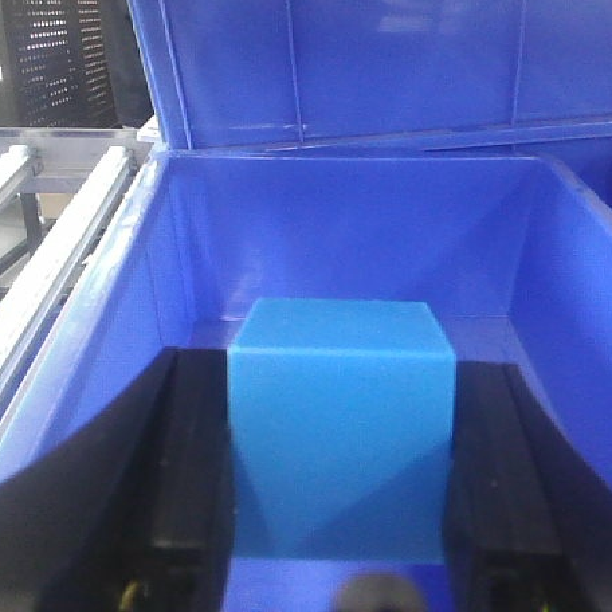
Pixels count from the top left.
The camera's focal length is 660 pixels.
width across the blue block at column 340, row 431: 33 millimeters
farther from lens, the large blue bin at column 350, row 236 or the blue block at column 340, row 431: the large blue bin
